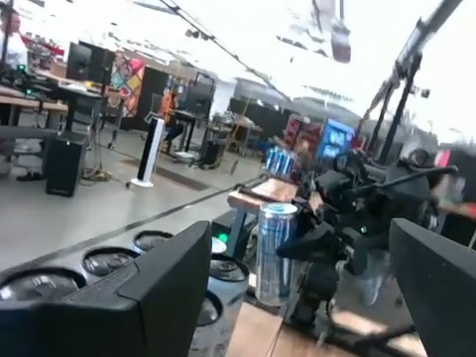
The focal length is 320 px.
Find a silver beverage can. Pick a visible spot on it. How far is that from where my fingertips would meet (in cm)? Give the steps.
Where the fingertips would meet: pixel (299, 237), depth ≈ 11.0 cm
Silver beverage can: pixel (278, 213), depth ≈ 44.5 cm
Forward = object depth − fingertip depth = 44.5 − 11.0 = 33.5 cm
Right of the fingertips ≈ 0.1 cm
Down from the fingertips ≈ 2.6 cm
Distance = √(forward² + right² + down²) = √(33.5² + 0.1² + 2.6²) = 33.6 cm
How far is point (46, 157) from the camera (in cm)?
323.9
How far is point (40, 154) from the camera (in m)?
3.51
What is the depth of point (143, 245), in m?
0.33
